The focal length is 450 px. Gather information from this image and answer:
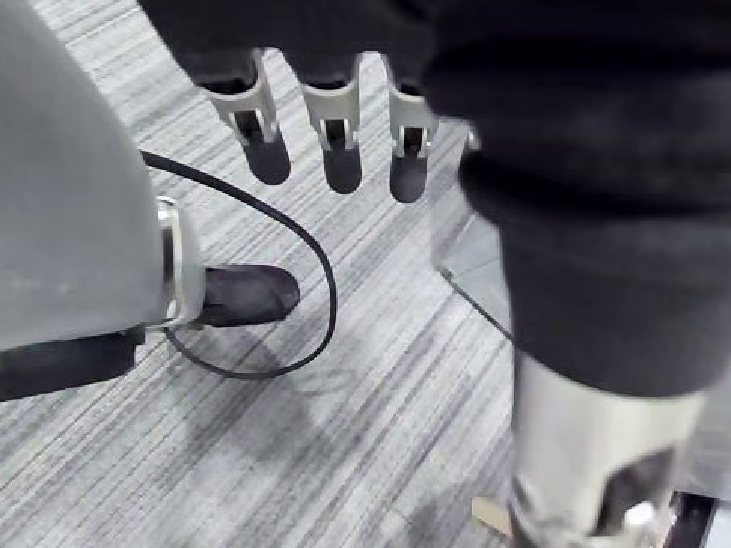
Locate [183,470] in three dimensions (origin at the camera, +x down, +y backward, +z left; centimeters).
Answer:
(20.3, -49.9, 18.8)

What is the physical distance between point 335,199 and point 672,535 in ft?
2.188

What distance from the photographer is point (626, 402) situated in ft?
0.206

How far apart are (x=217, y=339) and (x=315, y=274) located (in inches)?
5.42

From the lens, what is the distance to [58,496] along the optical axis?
467mm

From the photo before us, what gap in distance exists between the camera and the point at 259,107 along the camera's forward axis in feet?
0.400

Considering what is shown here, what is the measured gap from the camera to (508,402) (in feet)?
2.043

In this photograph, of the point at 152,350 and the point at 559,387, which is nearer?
the point at 559,387

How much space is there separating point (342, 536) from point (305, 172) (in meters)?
0.445

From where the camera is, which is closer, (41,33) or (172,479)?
(41,33)

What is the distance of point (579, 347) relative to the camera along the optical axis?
0.200 feet

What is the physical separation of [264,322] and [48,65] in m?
0.429

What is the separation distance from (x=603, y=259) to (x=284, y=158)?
15.9 centimetres

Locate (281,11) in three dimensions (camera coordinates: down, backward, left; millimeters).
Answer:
(-35, -60, 11)

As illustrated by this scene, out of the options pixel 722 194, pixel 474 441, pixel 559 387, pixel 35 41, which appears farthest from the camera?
pixel 474 441

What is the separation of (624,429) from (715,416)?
529mm

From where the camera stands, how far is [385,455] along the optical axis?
1.834ft

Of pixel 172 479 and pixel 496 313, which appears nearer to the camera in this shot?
pixel 172 479

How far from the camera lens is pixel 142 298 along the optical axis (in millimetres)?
237

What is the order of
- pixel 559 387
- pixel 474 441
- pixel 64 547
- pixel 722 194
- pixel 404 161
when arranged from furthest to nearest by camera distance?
pixel 474 441 > pixel 64 547 > pixel 404 161 > pixel 559 387 > pixel 722 194

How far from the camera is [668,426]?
6.6cm

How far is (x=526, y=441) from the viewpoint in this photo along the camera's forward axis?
0.256ft

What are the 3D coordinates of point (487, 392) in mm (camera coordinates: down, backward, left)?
(161, -617, -167)
